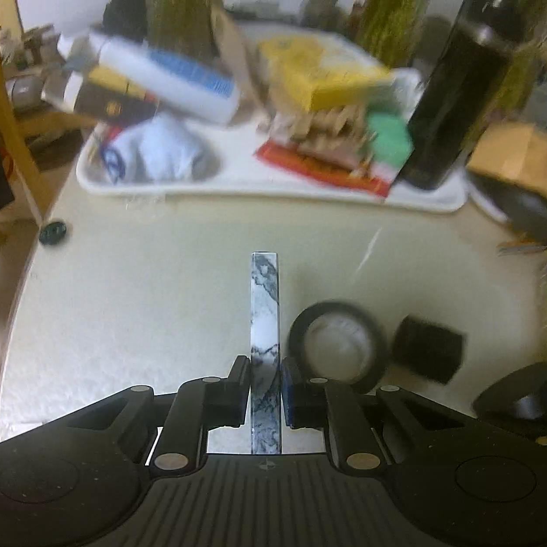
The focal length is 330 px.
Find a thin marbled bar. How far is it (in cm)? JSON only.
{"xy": [266, 332], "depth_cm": 15.7}
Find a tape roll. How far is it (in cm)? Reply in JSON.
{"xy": [337, 341], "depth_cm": 22.6}
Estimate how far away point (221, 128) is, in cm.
32.5
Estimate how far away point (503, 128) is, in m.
0.261
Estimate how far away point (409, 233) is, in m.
0.291
